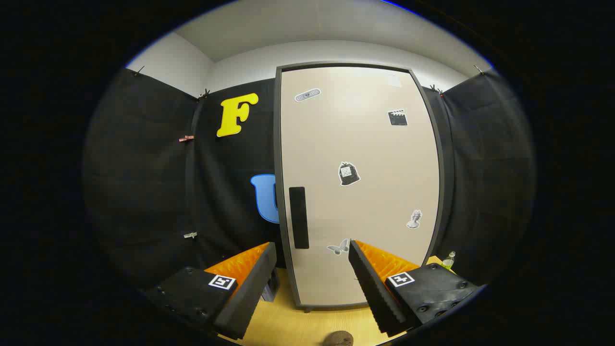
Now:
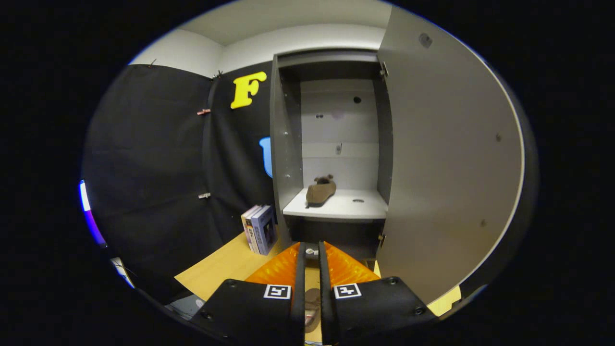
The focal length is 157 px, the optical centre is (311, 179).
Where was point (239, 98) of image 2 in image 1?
[227, 125]
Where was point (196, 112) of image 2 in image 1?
[178, 138]
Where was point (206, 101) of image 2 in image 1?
[190, 126]
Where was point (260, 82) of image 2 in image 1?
[251, 106]
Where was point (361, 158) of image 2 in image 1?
hidden
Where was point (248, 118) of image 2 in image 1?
[236, 150]
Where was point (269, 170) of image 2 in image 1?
[262, 210]
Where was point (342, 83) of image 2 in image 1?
hidden
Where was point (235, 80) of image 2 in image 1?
[223, 102]
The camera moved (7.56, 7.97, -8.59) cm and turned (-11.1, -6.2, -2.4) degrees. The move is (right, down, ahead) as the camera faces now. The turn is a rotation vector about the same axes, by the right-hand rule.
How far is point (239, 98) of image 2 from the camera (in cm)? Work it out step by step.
Match in image 1: (227, 125)
Lens distortion: too large to triangulate
Depth by eye ≈ 81.5 cm
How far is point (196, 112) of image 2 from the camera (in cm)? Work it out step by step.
Match in image 1: (178, 138)
Lens distortion: too large to triangulate
Depth by eye ≈ 76.5 cm
